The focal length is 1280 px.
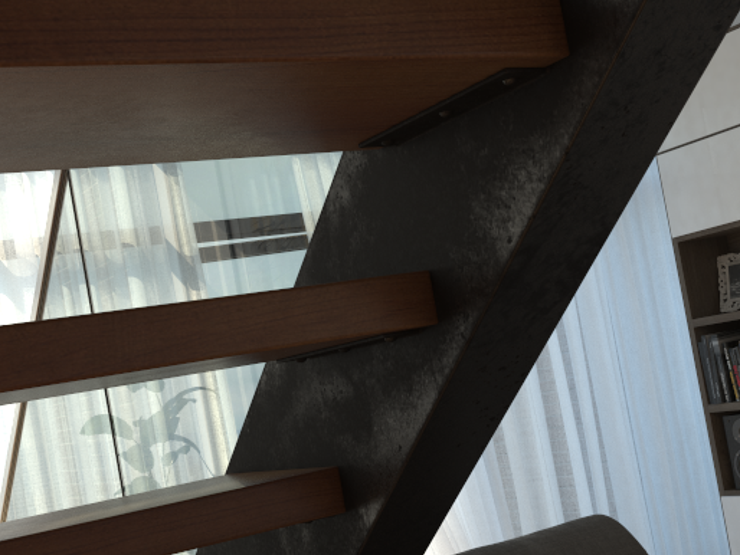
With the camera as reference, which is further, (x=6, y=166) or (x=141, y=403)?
(x=141, y=403)

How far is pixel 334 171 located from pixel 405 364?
0.89ft

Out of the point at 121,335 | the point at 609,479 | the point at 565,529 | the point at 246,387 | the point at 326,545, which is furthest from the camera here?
the point at 609,479

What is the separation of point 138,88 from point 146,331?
246mm

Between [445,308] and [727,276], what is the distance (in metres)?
4.85

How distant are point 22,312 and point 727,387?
9.71 feet

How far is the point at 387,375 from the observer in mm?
1257

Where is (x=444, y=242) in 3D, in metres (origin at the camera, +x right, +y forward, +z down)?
(0.07, 1.14, -0.03)

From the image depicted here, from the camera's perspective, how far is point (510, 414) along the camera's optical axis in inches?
217

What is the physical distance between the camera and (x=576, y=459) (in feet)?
18.5

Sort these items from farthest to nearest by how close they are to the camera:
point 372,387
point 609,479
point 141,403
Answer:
point 609,479 > point 141,403 > point 372,387

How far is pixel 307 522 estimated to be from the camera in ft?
4.59

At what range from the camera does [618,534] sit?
149 inches

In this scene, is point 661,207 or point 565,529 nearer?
point 565,529

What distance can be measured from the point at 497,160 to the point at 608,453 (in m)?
4.97

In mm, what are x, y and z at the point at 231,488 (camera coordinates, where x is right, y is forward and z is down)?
(-143, 1341, 220)

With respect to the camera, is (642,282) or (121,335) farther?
(642,282)

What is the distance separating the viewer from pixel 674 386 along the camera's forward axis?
6011mm

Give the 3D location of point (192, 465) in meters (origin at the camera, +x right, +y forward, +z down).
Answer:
(-0.26, 1.88, 0.27)

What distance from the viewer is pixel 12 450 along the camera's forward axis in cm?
276

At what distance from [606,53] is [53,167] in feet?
1.48

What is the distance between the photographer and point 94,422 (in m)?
2.26

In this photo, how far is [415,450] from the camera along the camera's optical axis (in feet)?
4.05
